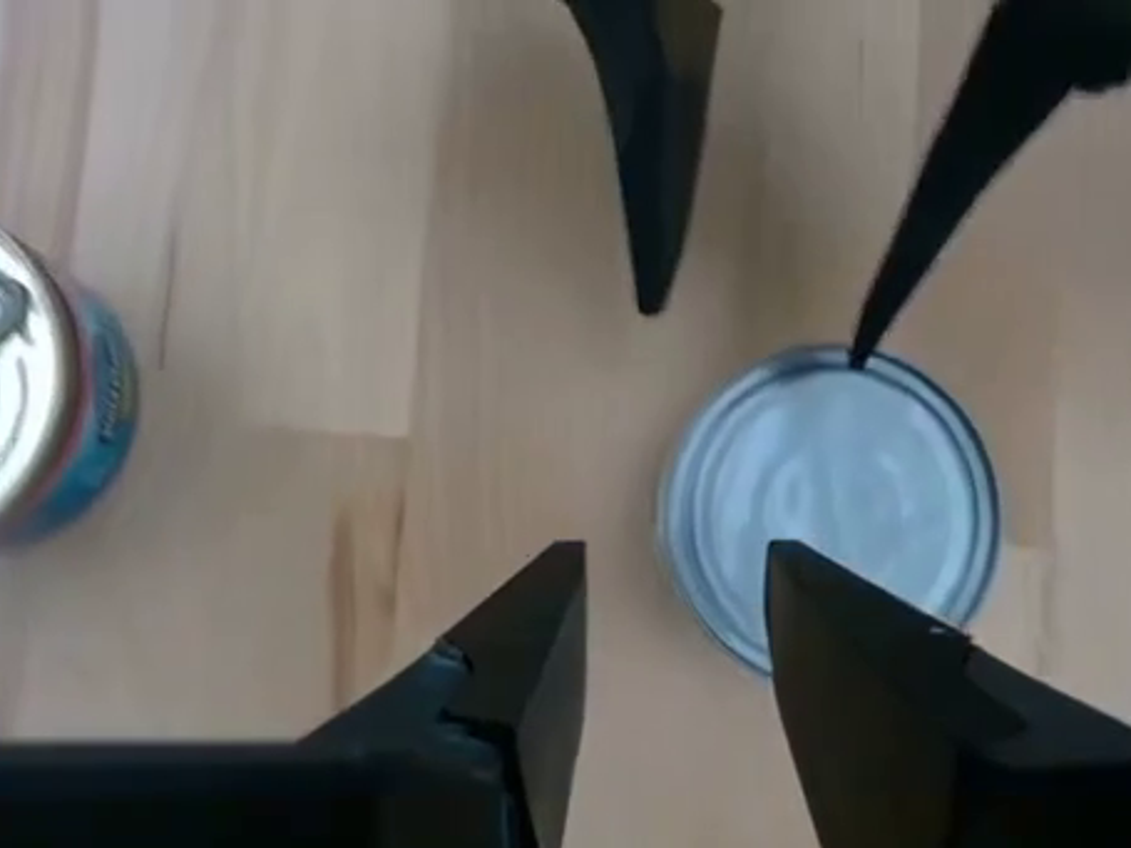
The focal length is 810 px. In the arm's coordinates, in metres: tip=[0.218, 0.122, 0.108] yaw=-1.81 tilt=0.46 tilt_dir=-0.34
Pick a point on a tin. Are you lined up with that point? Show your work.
Tin: pixel (838, 506)
Where the gripper would land: (619, 554)
Offset right in the picture ≈ 0.060 m
Offset up in the picture ≈ 0.013 m
Picture right, in the arm's axes = (cos(yaw), sin(yaw)) = (cos(-1.81), sin(-1.81)) = (-0.237, -0.972)
Picture up, in the arm's axes = (-sin(yaw), cos(yaw)) = (0.972, -0.237)
Move = offset right * picture right + offset up * picture up = 0.060 * (-0.237, -0.972) + 0.013 * (0.972, -0.237) = (-0.002, -0.061) m
New position = tip + move = (0.218, 0.122) + (-0.002, -0.061) = (0.216, 0.061) m
Distance to move = sqrt((-0.002)^2 + (-0.061)^2) = 0.061 m
Lined up (within 0.02 m)? 0.061 >= 0.02, so no
